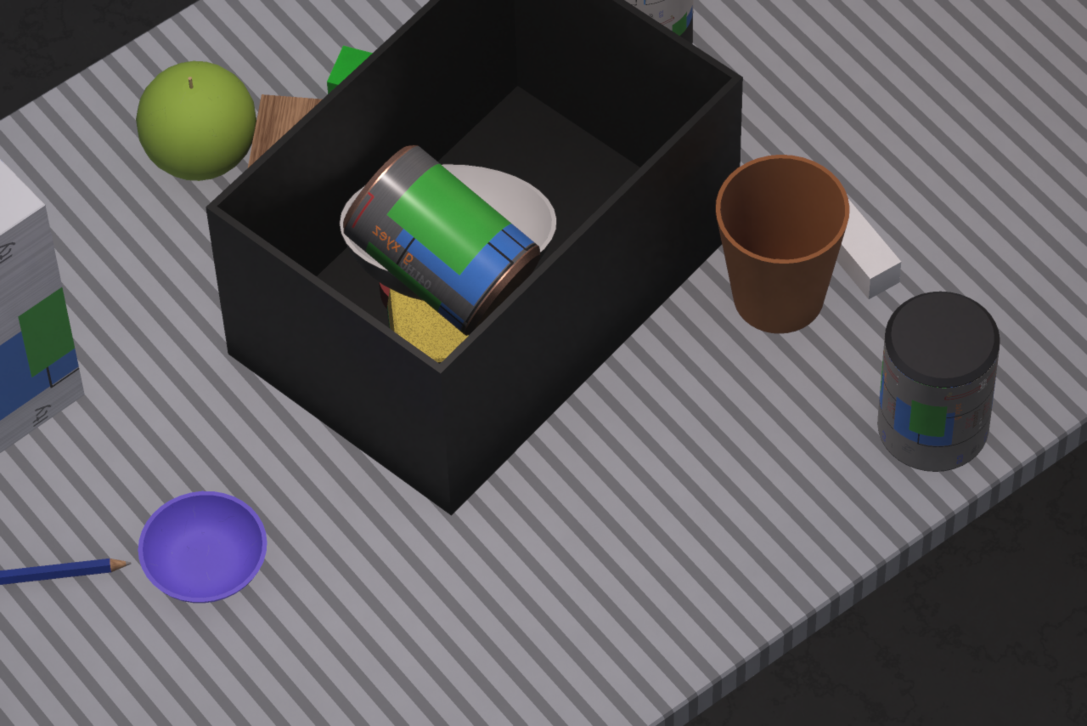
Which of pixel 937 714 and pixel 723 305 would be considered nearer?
pixel 723 305

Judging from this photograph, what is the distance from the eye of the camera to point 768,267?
8.924ft

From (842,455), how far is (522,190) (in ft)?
0.92

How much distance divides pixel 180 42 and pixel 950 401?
0.64 metres

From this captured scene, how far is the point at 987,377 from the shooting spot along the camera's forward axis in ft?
8.74

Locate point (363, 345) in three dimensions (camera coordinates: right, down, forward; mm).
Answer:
(-115, -11, 2642)

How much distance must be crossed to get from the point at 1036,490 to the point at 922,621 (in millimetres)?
165

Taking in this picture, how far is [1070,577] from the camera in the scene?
3511 millimetres

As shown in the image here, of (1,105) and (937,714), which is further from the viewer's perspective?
(1,105)

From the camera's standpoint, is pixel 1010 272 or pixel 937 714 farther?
pixel 937 714

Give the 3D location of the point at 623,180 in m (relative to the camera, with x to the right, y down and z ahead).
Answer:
(0.055, -0.126, 2.874)

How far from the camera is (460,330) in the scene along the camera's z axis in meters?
2.65

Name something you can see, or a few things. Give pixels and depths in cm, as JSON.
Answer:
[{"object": "bowl", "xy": [202, 547], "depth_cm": 271.7}, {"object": "cup", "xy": [781, 239], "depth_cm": 281.9}]

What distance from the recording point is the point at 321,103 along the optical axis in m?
2.71

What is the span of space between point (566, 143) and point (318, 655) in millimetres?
436

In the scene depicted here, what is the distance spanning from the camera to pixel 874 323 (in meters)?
2.81

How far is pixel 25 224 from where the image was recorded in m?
2.61

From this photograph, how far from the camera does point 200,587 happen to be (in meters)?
2.70
